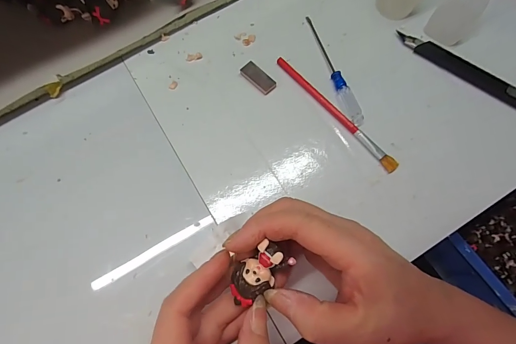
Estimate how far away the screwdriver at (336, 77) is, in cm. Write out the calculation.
Opposite edges: (305, 17), (361, 124)
Real size across the view ~ 11.4 cm
Size in pixels = sqrt((361 - 305)**2 + (124 - 17)**2) = 121 px
Focal length ~ 310 px
Distance = focal length * real size / size in pixels = 310 * 11.4 / 121 = 29.2 cm
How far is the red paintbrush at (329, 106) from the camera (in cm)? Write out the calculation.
Opposite edges: (280, 57), (395, 170)
Real size across the view ~ 14.6 cm
Size in pixels = sqrt((395 - 280)**2 + (170 - 57)**2) = 161 px
Distance = focal length * real size / size in pixels = 310 * 14.6 / 161 = 28.1 cm
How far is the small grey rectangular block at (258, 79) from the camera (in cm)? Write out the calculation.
Opposite edges: (244, 65), (272, 90)
Real size across the view ~ 3.5 cm
Size in pixels = sqrt((272 - 244)**2 + (90 - 65)**2) = 38 px
Distance = focal length * real size / size in pixels = 310 * 3.5 / 38 = 28.6 cm
